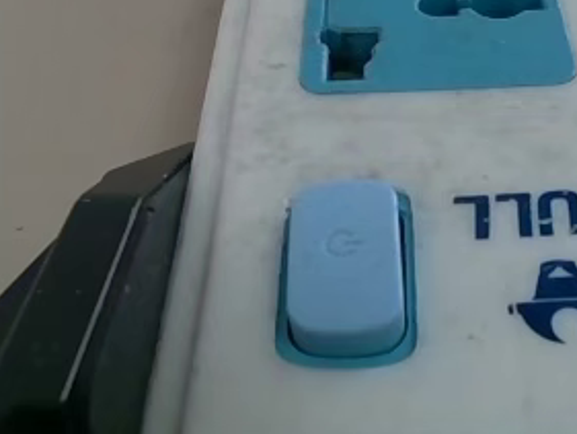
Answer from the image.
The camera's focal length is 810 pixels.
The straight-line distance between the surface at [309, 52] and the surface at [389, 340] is forty-one millimetres.
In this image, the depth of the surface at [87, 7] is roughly one hundred fifty-six millimetres.
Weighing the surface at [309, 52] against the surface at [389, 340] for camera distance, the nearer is the surface at [389, 340].
